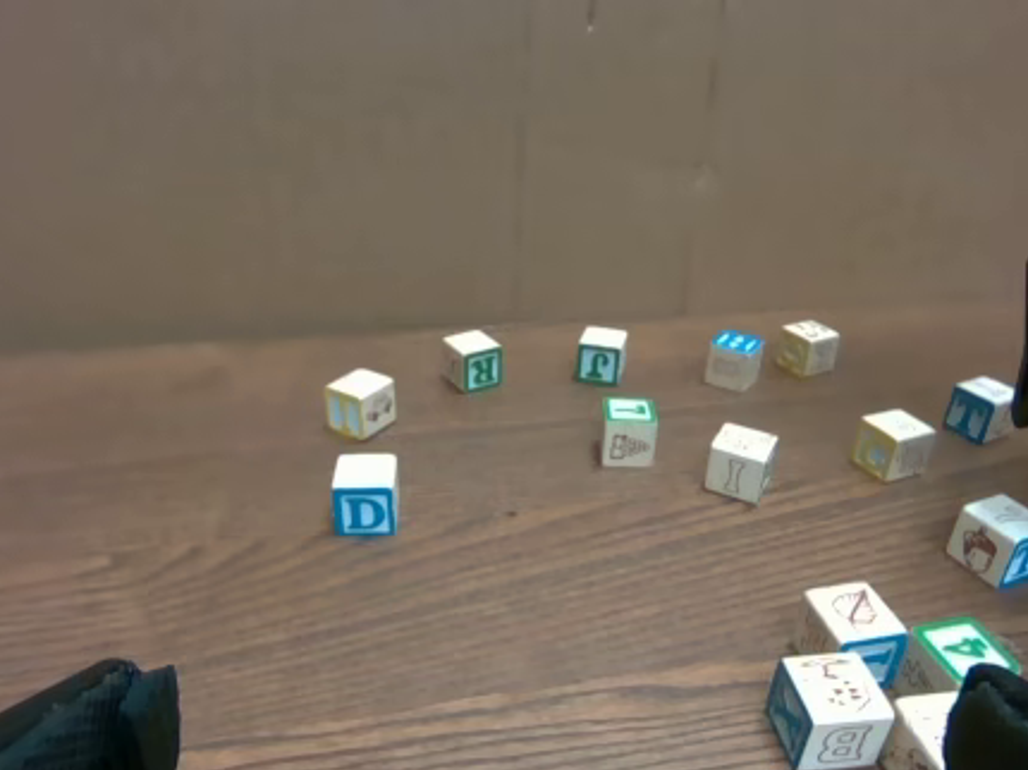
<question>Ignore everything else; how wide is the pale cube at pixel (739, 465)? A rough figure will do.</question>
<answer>Looks like 0.03 m.</answer>
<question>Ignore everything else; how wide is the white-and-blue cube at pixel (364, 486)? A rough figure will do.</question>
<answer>Looks like 0.03 m.</answer>
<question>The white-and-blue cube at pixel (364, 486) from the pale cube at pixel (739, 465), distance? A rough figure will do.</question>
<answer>Somewhere around 0.20 m.</answer>
